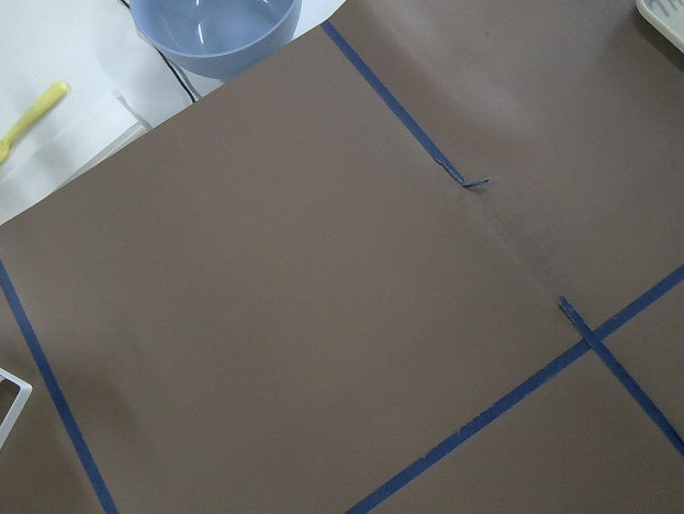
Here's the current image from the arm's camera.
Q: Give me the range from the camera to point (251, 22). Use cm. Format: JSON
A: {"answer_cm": 59.3}
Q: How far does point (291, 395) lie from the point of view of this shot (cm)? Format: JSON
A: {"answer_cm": 42.3}
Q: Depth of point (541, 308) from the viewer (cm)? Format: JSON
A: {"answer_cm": 42.2}
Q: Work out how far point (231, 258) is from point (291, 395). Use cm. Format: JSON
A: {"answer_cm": 13.4}
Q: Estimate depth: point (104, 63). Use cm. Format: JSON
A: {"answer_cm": 62.3}
